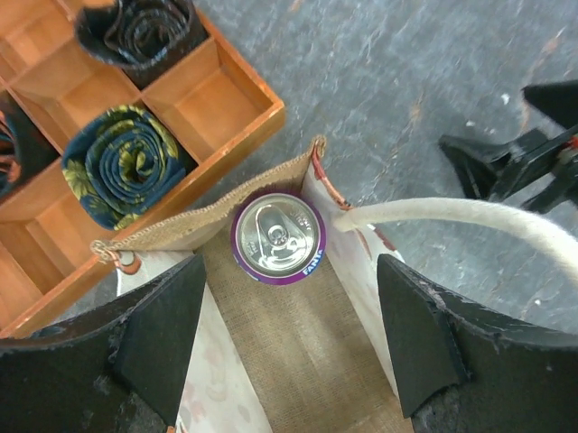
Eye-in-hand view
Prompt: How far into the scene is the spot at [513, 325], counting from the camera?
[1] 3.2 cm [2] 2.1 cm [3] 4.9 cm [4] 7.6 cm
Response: 4

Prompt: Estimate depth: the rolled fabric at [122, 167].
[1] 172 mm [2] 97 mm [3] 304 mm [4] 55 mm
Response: 3

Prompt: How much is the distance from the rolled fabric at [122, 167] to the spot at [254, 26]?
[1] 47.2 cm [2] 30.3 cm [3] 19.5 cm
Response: 3

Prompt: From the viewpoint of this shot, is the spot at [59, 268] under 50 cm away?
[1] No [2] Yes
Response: 2

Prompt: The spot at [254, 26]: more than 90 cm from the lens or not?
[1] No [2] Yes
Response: 1

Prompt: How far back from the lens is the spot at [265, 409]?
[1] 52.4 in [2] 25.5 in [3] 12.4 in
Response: 3

